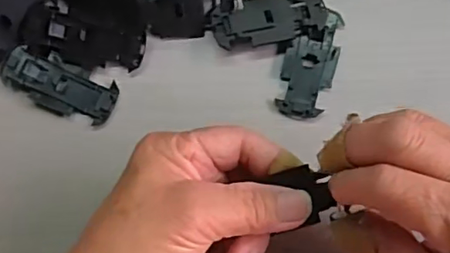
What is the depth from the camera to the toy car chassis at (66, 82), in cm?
31.2
